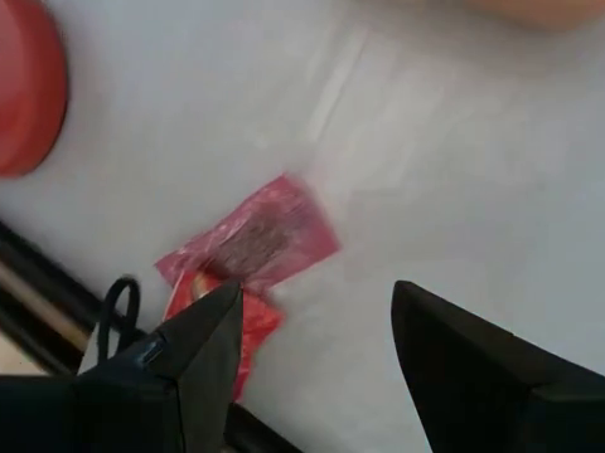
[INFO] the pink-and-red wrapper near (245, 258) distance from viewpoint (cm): 24.7
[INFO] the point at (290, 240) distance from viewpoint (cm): 24.1
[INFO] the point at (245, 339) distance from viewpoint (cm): 24.2
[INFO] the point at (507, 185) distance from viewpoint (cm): 20.7
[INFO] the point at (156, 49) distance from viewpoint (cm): 25.4
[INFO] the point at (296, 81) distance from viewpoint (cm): 23.0
